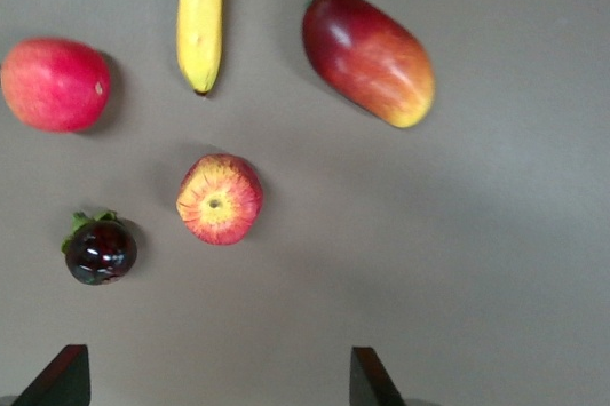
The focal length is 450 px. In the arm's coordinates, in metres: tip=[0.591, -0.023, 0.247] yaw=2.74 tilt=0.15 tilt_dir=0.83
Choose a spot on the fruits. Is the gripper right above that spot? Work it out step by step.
Fruits: pixel (220, 200)
Where the gripper would land: (246, 225)
Error right in the picture: about -0.020 m
Error up in the picture: about 0.021 m
Picture right, in the arm's axes = (cos(yaw), sin(yaw)) = (cos(2.74), sin(2.74)) = (-0.920, 0.391)
Picture up, in the arm's axes = (-sin(yaw), cos(yaw)) = (-0.391, -0.920)
Move = error right * picture right + error up * picture up = -0.020 * (-0.920, 0.391) + 0.021 * (-0.391, -0.920) = (0.010, -0.027) m
New position = tip + move = (0.591, -0.023) + (0.010, -0.027) = (0.601, -0.050) m
Distance to move = sqrt(0.010^2 + (-0.027)^2) = 0.029 m
Lined up (within 0.02 m)? 0.029 >= 0.02, so no
